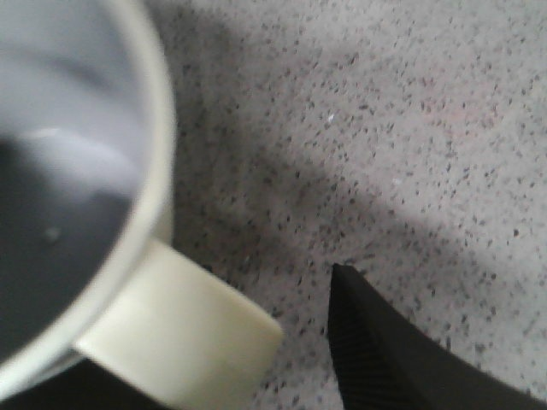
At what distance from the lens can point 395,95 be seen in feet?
0.591

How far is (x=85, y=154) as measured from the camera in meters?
0.154

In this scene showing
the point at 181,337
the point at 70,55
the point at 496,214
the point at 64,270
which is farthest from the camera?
the point at 496,214

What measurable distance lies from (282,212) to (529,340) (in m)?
0.101

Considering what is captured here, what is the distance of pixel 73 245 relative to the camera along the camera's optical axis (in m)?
0.149

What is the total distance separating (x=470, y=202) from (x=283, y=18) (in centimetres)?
11.2

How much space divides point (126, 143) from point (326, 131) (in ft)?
0.256

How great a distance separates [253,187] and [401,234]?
0.060 meters

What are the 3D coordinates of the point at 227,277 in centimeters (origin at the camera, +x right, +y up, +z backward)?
(-1.6, -3.0, -15.2)

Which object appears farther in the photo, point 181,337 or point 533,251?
point 533,251

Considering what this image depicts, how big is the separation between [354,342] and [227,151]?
98 mm

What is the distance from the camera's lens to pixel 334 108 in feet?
0.579

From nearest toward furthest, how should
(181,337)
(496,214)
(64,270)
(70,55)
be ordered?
(181,337) < (70,55) < (64,270) < (496,214)

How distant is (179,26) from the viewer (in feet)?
0.602

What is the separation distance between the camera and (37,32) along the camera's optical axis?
0.110 metres

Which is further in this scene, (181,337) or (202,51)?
(202,51)

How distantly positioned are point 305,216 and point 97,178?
0.078 m

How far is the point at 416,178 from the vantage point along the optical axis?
16.9 cm

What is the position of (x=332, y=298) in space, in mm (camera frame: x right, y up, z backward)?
(16, -27, -111)

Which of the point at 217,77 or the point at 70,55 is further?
the point at 217,77

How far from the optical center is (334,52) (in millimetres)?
185

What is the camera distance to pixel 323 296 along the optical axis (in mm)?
154

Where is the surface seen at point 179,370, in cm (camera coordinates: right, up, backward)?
(-1.4, -2.8, -6.7)
